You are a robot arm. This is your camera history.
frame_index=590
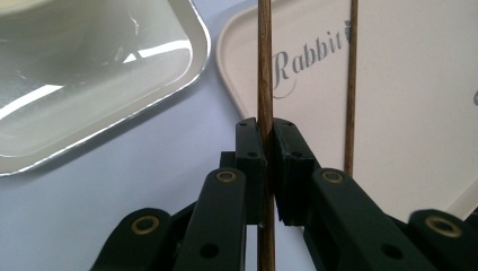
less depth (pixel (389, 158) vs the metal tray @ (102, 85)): metal tray @ (102, 85)
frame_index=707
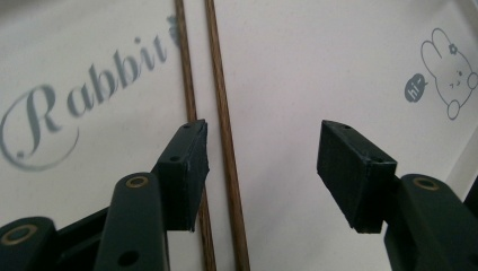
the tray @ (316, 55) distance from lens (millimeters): 168
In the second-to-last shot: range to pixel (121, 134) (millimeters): 155
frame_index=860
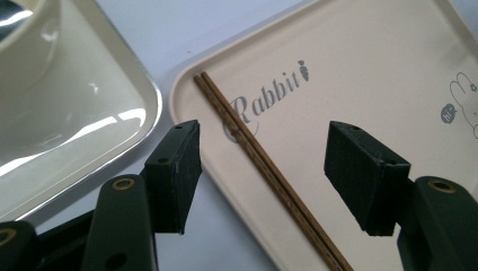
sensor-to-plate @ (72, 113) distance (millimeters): 150
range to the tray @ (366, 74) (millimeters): 246
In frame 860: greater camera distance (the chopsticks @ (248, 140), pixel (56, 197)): chopsticks @ (248, 140)
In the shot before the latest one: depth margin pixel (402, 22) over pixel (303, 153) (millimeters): 50
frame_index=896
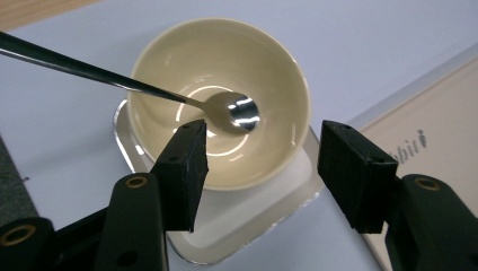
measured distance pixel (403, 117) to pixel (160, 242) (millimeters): 294
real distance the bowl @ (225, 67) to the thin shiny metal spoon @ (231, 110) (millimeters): 37
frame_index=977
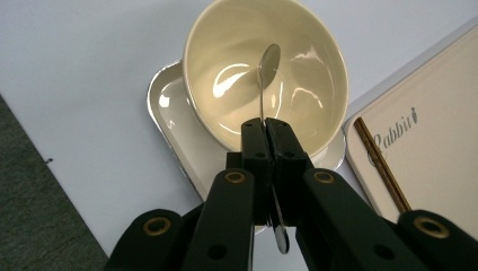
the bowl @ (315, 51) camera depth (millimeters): 195
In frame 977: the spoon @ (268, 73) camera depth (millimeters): 204
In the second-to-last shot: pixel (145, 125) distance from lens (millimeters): 164
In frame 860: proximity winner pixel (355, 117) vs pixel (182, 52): pixel (182, 52)
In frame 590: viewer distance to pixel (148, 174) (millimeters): 160
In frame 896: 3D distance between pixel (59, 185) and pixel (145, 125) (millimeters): 97
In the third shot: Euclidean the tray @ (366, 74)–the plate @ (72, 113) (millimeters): 255
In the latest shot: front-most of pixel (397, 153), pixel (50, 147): pixel (50, 147)
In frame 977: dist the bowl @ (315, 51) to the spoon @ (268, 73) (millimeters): 40
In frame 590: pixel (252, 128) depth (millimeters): 98
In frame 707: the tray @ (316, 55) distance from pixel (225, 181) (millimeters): 105
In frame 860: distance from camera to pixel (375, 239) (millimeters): 205
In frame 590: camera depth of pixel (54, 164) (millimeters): 143
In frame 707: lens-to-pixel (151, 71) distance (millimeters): 126
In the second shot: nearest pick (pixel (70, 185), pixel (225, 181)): pixel (70, 185)
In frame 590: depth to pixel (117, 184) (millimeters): 154
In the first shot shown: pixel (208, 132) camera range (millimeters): 173
